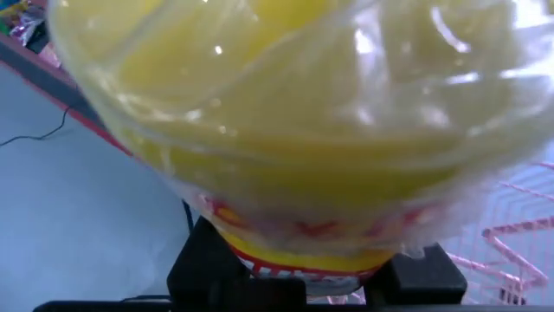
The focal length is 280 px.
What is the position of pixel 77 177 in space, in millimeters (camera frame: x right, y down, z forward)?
(-904, 80, 1297)

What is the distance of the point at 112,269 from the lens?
1.131 metres

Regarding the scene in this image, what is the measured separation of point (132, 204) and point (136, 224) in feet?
0.310

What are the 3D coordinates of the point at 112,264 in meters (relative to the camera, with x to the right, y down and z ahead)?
(-0.648, 0.418, 1.136)

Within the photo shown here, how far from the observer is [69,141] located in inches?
54.00

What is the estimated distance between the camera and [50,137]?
1397 millimetres

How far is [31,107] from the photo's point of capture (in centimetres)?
147.0

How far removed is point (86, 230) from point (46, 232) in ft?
0.586

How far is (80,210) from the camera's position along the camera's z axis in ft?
4.050

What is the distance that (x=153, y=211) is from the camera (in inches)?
46.67

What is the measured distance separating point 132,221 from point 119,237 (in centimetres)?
8.0

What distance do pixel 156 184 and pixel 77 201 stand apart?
361 millimetres

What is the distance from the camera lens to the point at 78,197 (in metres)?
1.259

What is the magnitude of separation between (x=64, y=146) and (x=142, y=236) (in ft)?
2.105

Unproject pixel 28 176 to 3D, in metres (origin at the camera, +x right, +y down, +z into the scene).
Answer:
(-1.150, 0.077, 1.328)

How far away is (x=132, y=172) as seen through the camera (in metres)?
1.264

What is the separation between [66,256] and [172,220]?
18.19 inches

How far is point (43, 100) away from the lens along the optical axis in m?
1.477
